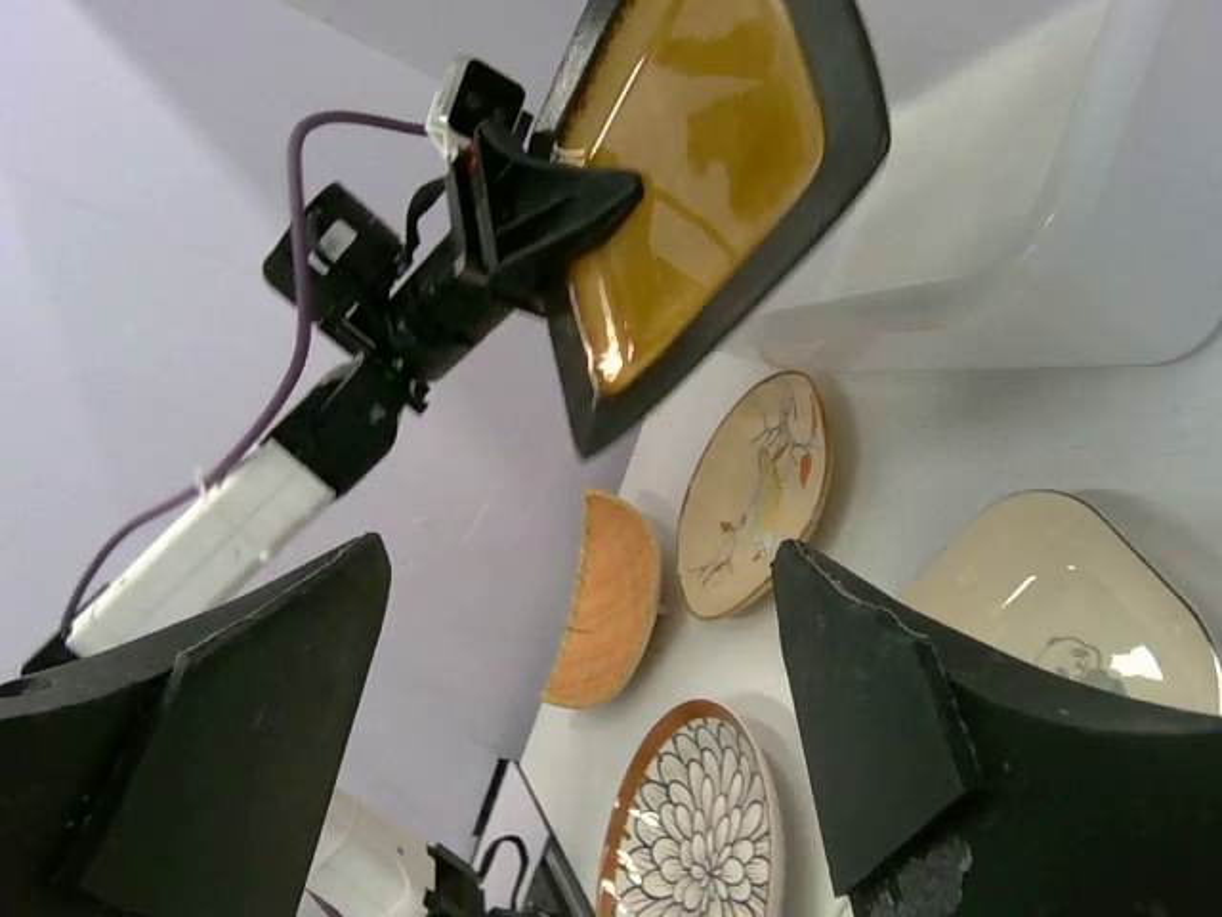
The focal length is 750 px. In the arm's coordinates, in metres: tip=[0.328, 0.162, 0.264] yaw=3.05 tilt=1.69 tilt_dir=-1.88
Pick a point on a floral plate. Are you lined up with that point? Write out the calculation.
Floral plate: pixel (694, 831)
Going straight down, the gripper lands: right of the picture
Offset right in the picture ≈ -0.315 m
Offset up in the picture ≈ 0.151 m
Picture right, in the arm's axes = (cos(yaw), sin(yaw)) = (cos(3.05), sin(3.05)) = (-0.996, 0.091)
Picture up, in the arm's axes = (-sin(yaw), cos(yaw)) = (-0.091, -0.996)
Move = offset right × picture right + offset up × picture up = -0.315 × (-0.996, 0.091) + 0.151 × (-0.091, -0.996) = (0.300, -0.179) m
Target = tip + move = (0.328, 0.162) + (0.300, -0.179) = (0.628, -0.017) m
Length of the move = √(0.300² + (-0.179)²) = 0.349 m
Lined up (within 0.02 m)? 0.349 ≥ 0.02, so no
